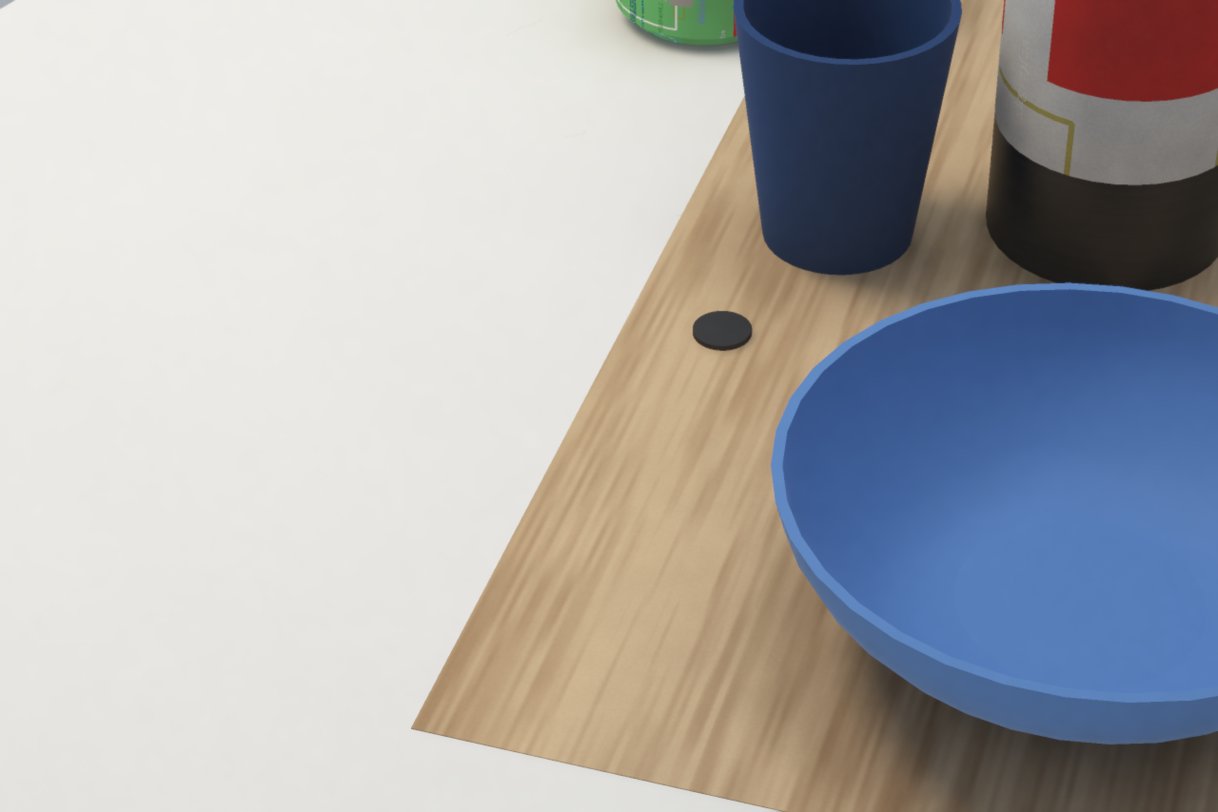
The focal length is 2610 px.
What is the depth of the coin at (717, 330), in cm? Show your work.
Actual size ≈ 1.8 cm
Edges: (693, 330), (751, 330)
Size in the image = 751 - 693 = 58 px
Depth = focal length * actual size / size in the image = 2610 * 1.8 / 58 = 81.0 cm
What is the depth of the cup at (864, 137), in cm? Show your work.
Actual size ≈ 5.6 cm
Edges: (750, 137), (933, 137)
Size in the image = 933 - 750 = 183 px
Depth = focal length * actual size / size in the image = 2610 * 5.6 / 183 = 79.9 cm
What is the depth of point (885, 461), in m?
0.715
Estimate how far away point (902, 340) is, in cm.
71.8
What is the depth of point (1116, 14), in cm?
74.7
